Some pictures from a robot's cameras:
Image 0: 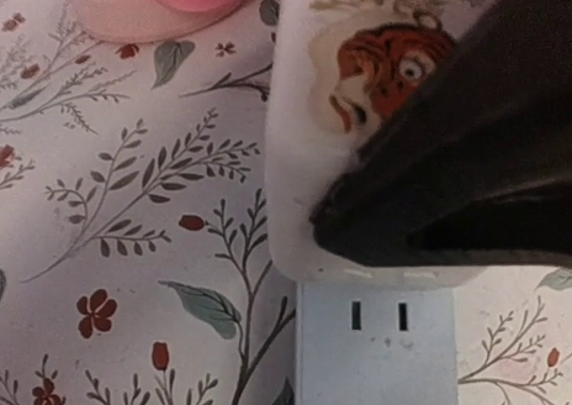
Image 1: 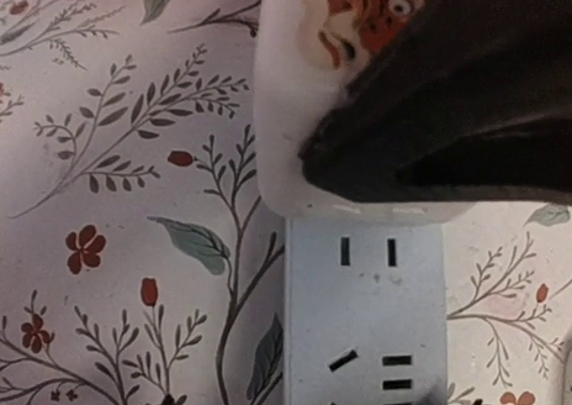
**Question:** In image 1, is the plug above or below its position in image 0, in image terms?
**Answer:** Above

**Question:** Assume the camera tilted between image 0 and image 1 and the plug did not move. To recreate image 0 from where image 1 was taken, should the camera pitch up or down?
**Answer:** Up

